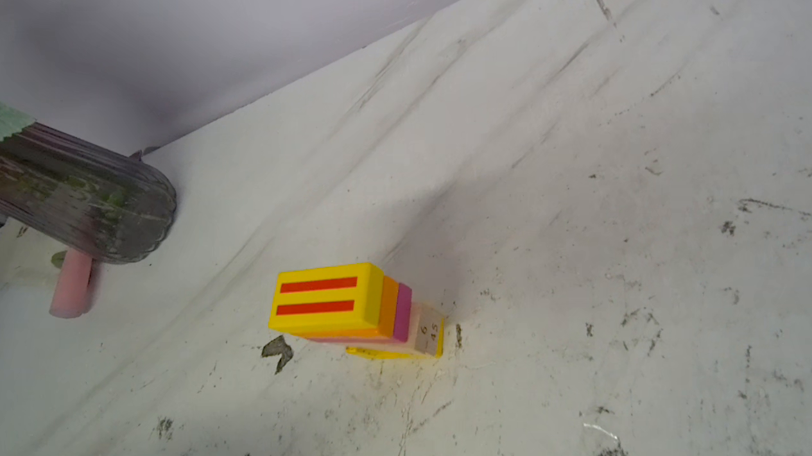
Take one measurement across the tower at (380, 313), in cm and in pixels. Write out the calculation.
Real size ~ 9.5 cm
Edges: (275, 287), (443, 329)
Size in the image = sqrt((443 - 275)**2 + (329 - 287)**2) = 173 px
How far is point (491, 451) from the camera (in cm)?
25.5
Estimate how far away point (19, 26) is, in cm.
40.9
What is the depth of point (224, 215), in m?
0.427
